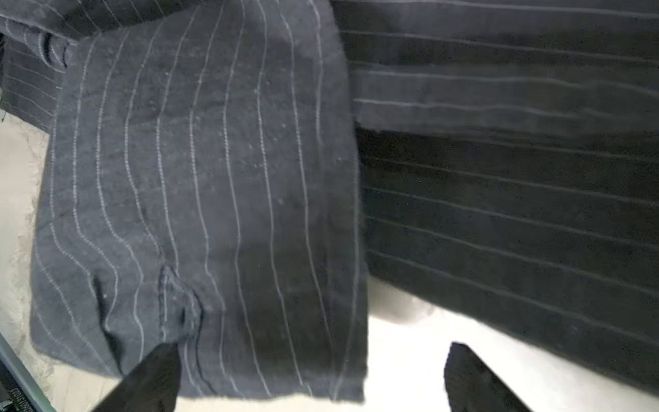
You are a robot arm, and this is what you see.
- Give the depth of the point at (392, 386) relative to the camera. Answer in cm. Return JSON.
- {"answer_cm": 15.6}
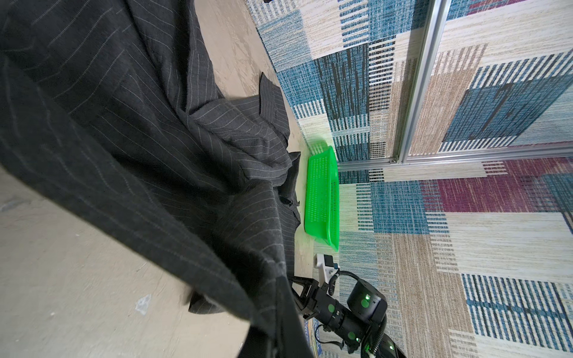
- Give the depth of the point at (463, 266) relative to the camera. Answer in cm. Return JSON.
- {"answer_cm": 68.7}
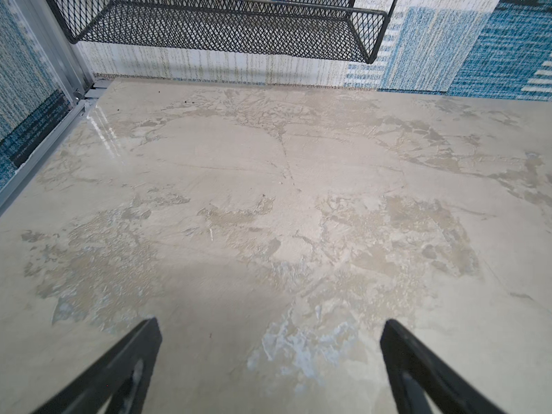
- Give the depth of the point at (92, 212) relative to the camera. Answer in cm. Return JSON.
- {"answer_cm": 20.6}
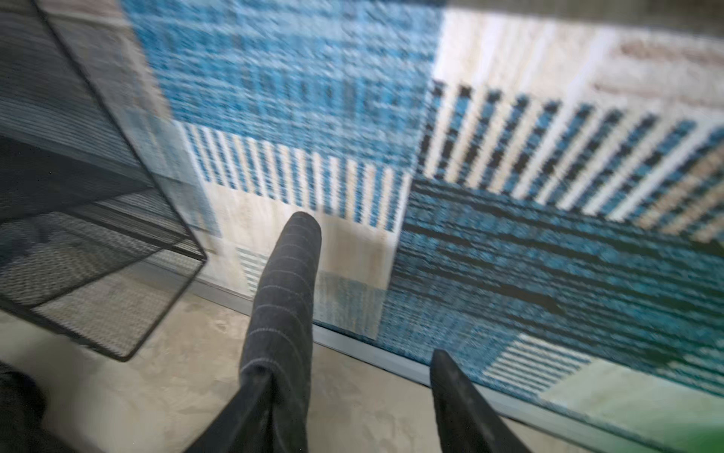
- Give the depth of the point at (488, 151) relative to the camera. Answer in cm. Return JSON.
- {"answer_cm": 15.9}
